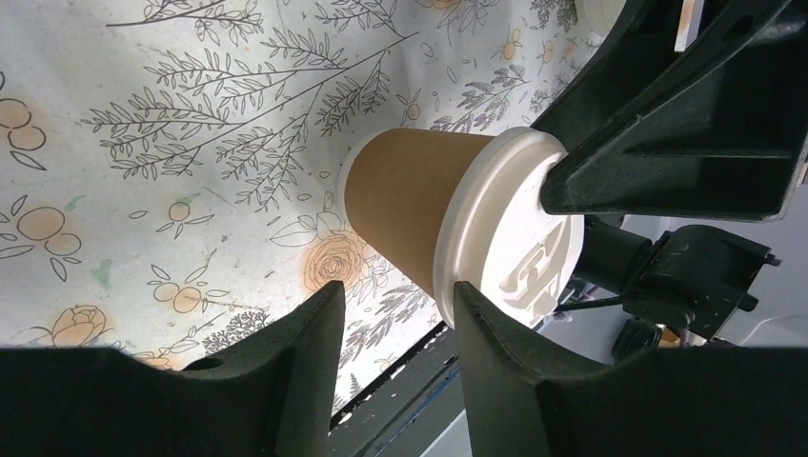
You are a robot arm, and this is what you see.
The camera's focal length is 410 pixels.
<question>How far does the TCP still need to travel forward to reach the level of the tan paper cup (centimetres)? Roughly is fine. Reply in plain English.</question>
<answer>The remaining forward travel before the fingers are even with the tan paper cup is 3cm.</answer>
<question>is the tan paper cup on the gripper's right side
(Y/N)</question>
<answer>Y</answer>
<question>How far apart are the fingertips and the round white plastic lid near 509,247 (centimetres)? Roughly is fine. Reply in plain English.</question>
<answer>Distance from the fingertips to the round white plastic lid near 509,247: 4cm.</answer>
